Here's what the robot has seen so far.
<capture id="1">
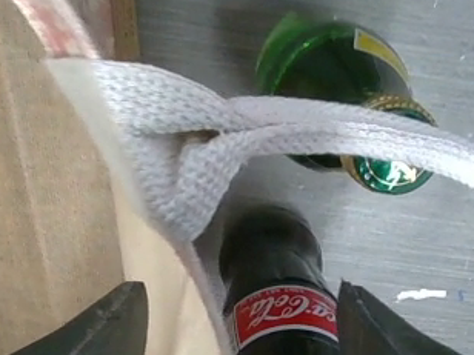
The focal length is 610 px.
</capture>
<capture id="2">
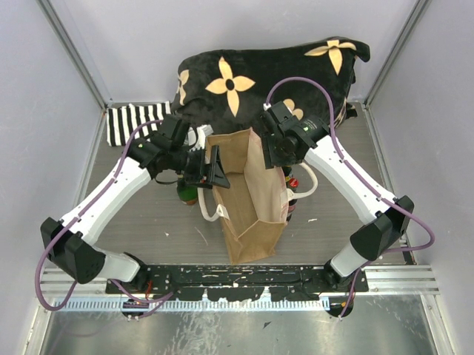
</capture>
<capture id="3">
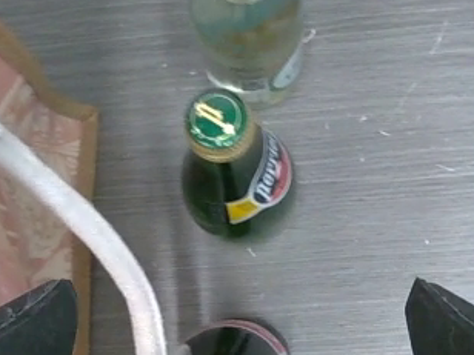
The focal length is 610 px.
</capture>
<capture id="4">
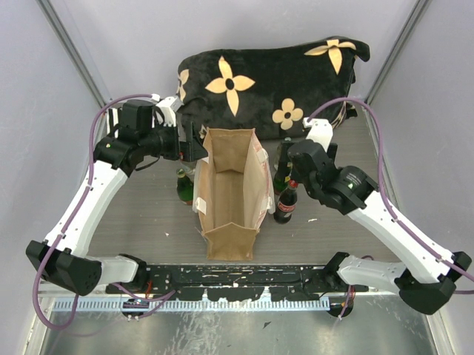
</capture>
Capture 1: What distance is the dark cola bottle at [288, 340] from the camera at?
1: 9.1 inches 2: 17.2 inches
1

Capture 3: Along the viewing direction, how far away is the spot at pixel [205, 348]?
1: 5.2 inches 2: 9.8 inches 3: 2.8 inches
2

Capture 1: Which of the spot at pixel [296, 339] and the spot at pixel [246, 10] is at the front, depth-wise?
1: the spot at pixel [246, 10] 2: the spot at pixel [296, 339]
2

